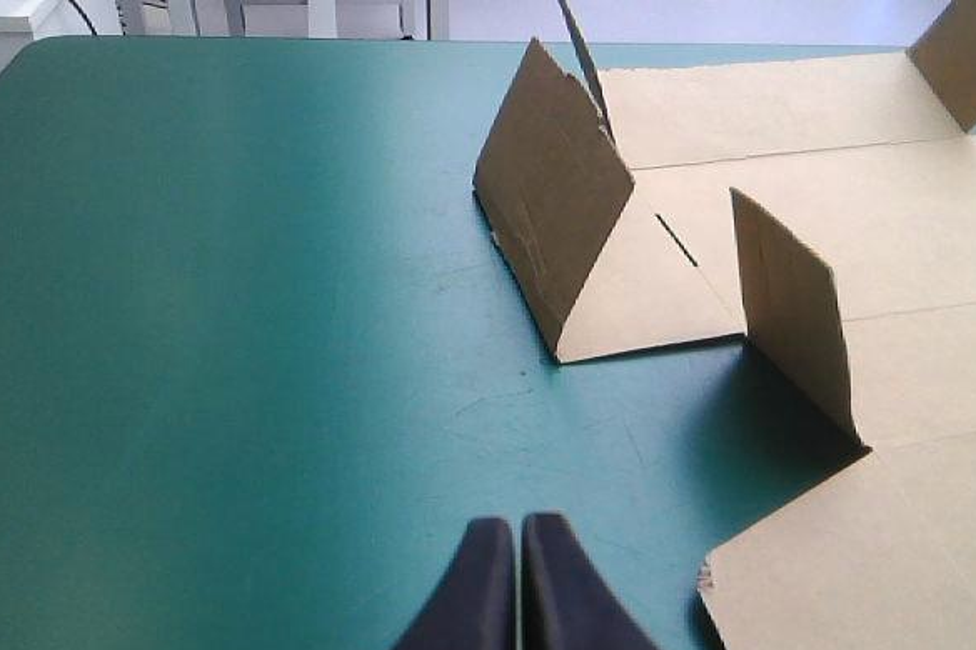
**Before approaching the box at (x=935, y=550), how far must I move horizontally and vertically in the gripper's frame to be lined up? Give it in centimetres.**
16.5 centimetres to the right, then 11.3 centimetres down.

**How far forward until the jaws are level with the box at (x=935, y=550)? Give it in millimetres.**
Approx. 174 millimetres.

